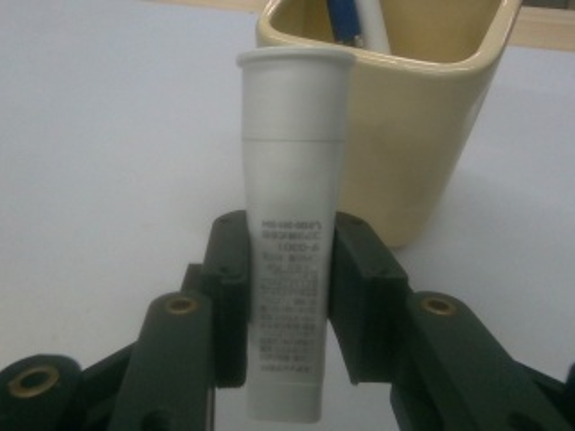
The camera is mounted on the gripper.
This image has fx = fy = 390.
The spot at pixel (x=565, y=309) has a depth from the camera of 7.6 in.
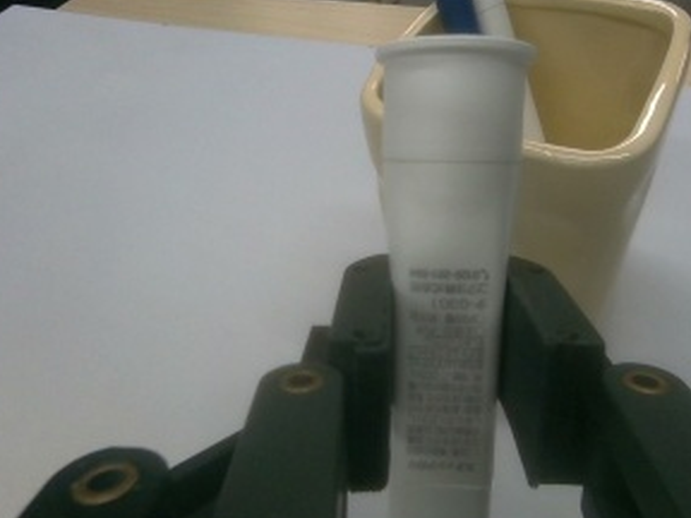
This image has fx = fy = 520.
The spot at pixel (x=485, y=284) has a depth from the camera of 3.2 in.
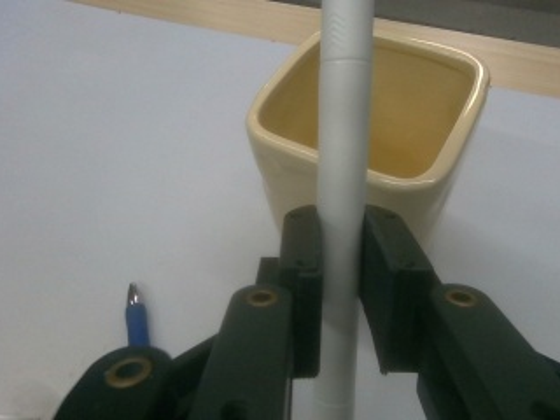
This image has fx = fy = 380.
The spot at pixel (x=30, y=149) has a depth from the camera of 13.1 in.
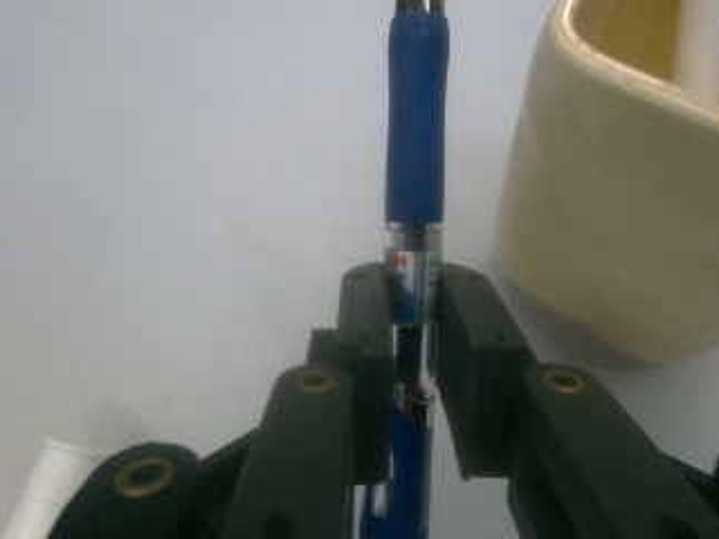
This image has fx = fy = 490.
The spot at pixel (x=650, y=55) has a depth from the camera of 5.8 in.
